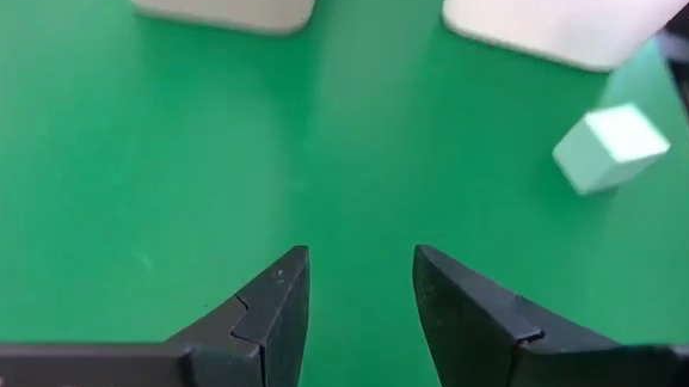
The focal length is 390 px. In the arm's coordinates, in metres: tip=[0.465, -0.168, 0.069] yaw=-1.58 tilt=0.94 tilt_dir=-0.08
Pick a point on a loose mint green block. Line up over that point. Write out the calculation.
Loose mint green block: pixel (611, 148)
Spot straight below the gripper: (334, 330)
Offset right in the image ~ 0.126 m
Offset up in the image ~ 0.074 m
Image right, in the arm's axes = (cos(yaw), sin(yaw)) = (cos(-1.58), sin(-1.58)) = (-0.009, -1.000)
Image up, in the arm's axes = (-sin(yaw), cos(yaw)) = (1.000, -0.009)
Move = offset right * image right + offset up * image up = 0.126 * (-0.009, -1.000) + 0.074 * (1.000, -0.009) = (0.073, -0.127) m
Goal = tip + move = (0.465, -0.168) + (0.073, -0.127) = (0.538, -0.295) m
Length of the move = sqrt(0.073**2 + (-0.127)**2) = 0.146 m
Lined up before the move (within 0.02 m)? 0.146 >= 0.02, so no
